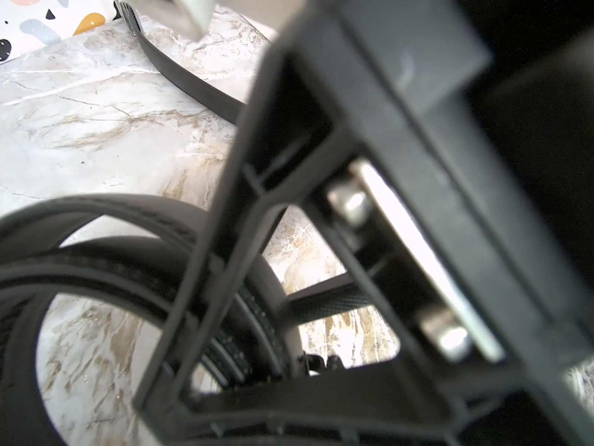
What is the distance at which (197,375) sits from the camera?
0.093m

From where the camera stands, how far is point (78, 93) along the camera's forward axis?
28.9 cm

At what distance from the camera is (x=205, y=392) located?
0.222ft

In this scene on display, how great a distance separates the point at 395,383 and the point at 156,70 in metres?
0.415

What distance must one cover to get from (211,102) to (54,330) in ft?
0.831

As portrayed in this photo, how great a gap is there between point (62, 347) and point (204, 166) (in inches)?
7.32

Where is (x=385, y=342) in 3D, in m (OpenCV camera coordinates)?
(0.071, 0.091, 0.207)

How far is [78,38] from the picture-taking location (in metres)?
0.340

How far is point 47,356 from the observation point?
0.163 meters

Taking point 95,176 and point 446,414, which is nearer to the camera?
point 446,414

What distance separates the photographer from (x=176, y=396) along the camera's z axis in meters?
0.065

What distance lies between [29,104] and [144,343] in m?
0.305

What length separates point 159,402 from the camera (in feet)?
0.221

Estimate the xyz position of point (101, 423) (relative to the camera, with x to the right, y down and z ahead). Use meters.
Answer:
(-0.130, 0.124, 0.151)

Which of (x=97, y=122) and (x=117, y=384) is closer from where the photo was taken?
(x=117, y=384)

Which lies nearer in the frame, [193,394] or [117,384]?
[193,394]

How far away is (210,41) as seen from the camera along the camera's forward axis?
378mm

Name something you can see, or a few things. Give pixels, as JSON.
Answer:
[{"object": "coil", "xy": [80, 239]}]
